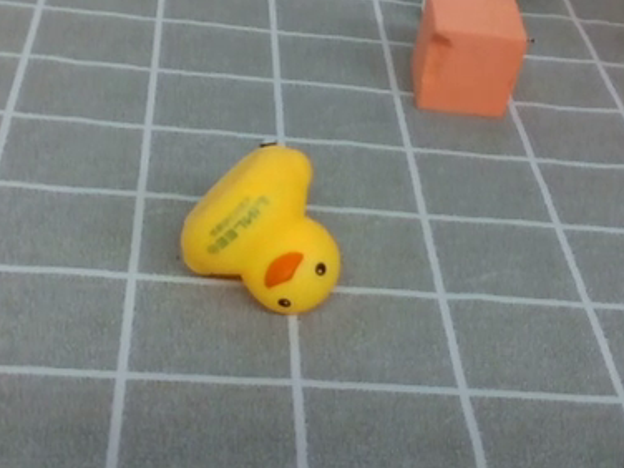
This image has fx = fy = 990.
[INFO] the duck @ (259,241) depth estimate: 29.6 cm
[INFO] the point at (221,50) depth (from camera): 42.5 cm
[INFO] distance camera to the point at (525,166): 38.7 cm
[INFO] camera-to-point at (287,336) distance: 30.2 cm
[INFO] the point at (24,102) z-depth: 37.8 cm
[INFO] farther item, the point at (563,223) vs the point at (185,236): the point at (563,223)
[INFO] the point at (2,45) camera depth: 40.6 cm
